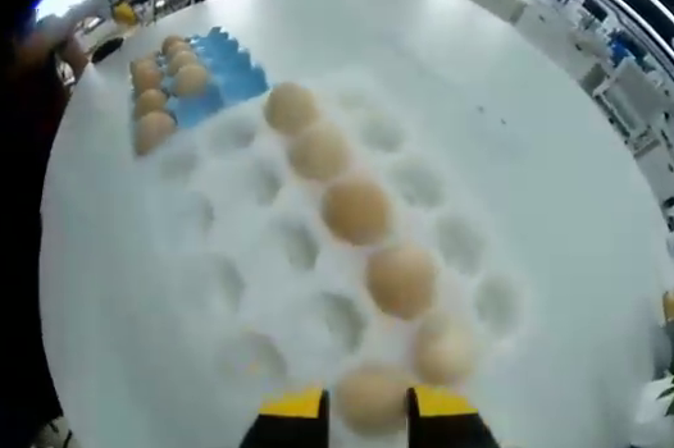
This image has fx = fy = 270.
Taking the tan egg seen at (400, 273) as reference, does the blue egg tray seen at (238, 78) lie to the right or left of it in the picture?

Left

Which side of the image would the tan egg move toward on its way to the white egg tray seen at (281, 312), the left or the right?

Left

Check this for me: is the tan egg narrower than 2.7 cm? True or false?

False

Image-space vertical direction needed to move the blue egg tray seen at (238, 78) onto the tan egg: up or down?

Down

